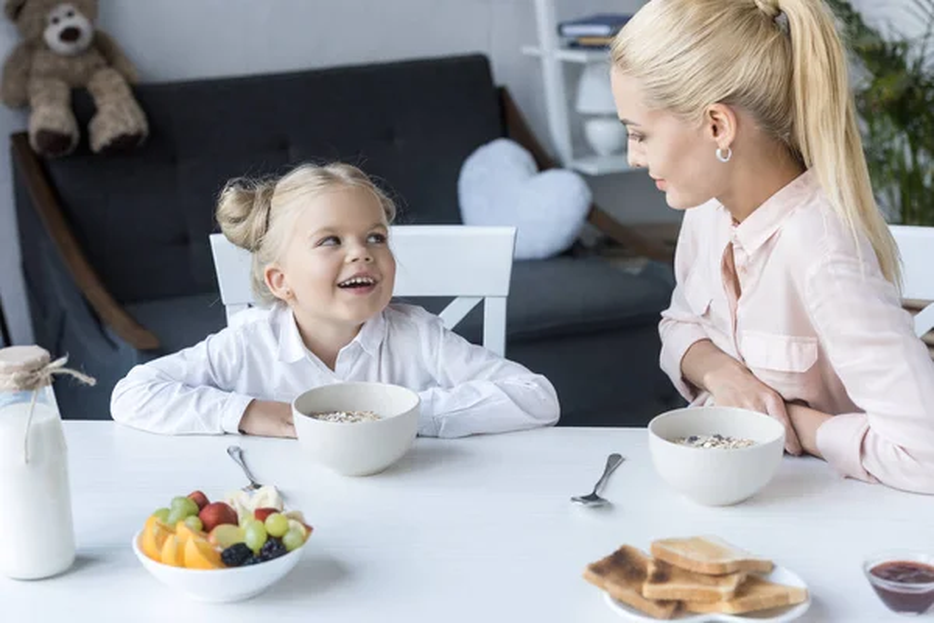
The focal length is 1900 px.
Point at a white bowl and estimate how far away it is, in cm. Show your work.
Position in the image: (220, 577)
Endpoints: (147, 570), (284, 577)
Span in pixels = sqrt((284 - 147)**2 + (577 - 570)**2) = 137 px
True span ~ 12.8 cm
Distance = focal length * true span / span in pixels = 1900 * 12.8 / 137 = 177.5 cm
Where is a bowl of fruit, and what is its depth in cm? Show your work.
Position in the image: (223, 544)
Endpoints: (134, 552), (310, 535)
Span in pixels = sqrt((310 - 134)**2 + (552 - 535)**2) = 177 px
True span ~ 16.8 cm
Distance = focal length * true span / span in pixels = 1900 * 16.8 / 177 = 180.3 cm
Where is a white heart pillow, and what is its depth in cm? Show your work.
Position in the image: (523, 198)
Endpoints: (464, 165), (579, 231)
Span in pixels = sqrt((579 - 464)**2 + (231 - 165)**2) = 133 px
True span ~ 29.6 cm
Distance = focal length * true span / span in pixels = 1900 * 29.6 / 133 = 422.9 cm
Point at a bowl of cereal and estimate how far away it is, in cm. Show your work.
Position in the image: (716, 452)
Endpoints: (649, 449), (782, 455)
Span in pixels = sqrt((782 - 649)**2 + (455 - 449)**2) = 133 px
True span ~ 13.9 cm
Distance = focal length * true span / span in pixels = 1900 * 13.9 / 133 = 198.6 cm
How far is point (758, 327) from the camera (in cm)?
235.0
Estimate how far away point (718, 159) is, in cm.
224.1
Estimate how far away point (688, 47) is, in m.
2.188
